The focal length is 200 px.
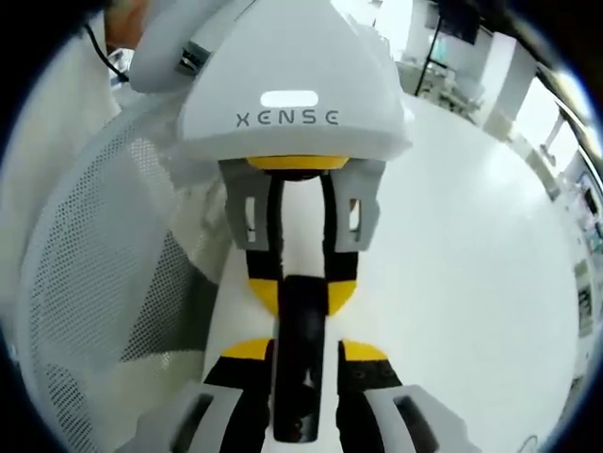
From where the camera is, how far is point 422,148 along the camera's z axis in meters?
0.308

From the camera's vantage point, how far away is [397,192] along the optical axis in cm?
25.0

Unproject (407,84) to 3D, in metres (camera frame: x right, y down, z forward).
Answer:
(0.961, -1.413, 1.213)

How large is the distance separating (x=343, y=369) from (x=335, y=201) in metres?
0.089

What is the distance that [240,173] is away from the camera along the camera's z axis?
4.18 inches

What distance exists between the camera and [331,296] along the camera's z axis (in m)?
0.146

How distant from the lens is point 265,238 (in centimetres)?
12.6

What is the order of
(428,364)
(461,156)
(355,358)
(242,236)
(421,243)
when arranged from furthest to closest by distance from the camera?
1. (461,156)
2. (421,243)
3. (428,364)
4. (242,236)
5. (355,358)

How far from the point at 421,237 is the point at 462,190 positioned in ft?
0.548

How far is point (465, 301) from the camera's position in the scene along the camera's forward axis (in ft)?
0.596

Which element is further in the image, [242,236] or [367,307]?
[367,307]

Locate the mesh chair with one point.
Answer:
(104, 283)

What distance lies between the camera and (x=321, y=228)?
221mm

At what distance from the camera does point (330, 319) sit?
17.8 cm

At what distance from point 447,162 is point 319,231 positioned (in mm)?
312

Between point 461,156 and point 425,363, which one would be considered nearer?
point 425,363

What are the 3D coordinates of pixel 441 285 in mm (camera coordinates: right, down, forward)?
(167, 55, 192)

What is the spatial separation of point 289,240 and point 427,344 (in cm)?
19.4

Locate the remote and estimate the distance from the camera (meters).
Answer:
[301, 359], 0.138 meters
